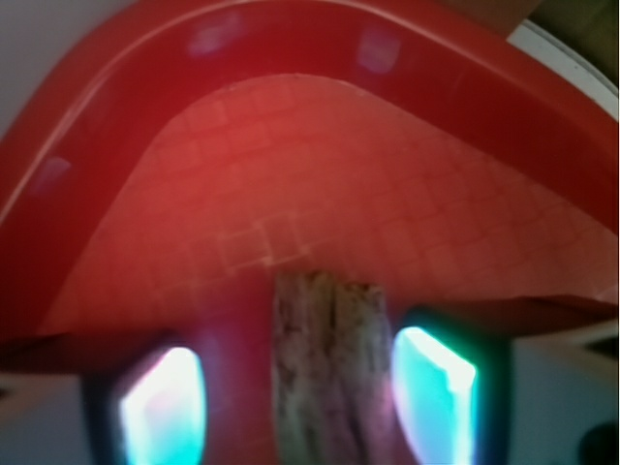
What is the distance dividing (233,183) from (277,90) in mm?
23

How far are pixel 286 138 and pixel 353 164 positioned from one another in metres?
0.015

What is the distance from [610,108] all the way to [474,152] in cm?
6.7

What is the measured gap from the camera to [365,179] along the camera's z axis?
0.219ft

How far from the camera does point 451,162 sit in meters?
0.069

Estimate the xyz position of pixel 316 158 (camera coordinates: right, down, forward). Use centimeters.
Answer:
(0.5, -1.6, 6.7)

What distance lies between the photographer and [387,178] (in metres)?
0.067

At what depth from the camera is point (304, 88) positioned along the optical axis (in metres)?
0.068

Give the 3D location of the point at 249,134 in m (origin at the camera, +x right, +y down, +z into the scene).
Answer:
(-0.009, -0.021, 0.066)

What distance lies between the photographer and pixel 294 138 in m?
0.067

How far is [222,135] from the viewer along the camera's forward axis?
6.6 cm

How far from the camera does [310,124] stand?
6.7 cm

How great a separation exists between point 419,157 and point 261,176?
3.4 cm

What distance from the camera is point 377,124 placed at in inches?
2.70

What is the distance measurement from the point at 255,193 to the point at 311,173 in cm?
1.2

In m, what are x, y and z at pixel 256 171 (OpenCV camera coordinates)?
(-0.008, -0.013, 0.065)

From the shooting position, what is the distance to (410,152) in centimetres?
6.8
